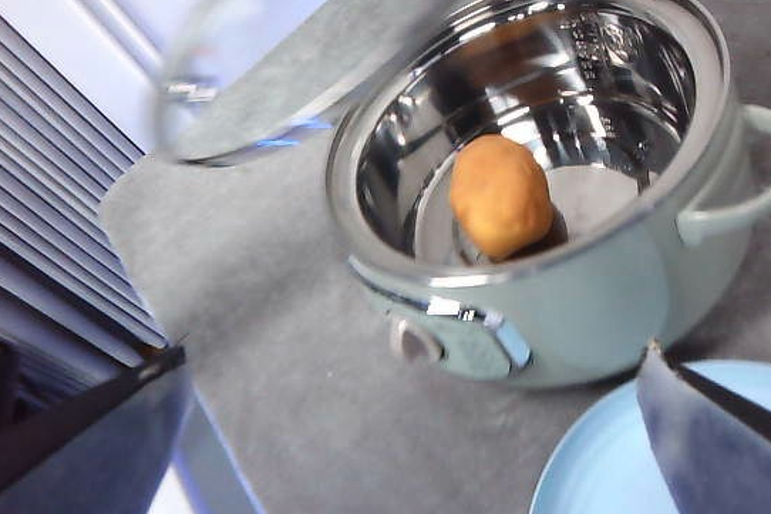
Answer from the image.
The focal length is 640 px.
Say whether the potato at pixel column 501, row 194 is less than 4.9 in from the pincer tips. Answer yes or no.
No

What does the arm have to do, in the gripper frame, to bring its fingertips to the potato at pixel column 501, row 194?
2.0 in right, 1.5 in down, 9.7 in forward

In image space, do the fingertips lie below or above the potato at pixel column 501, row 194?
Below

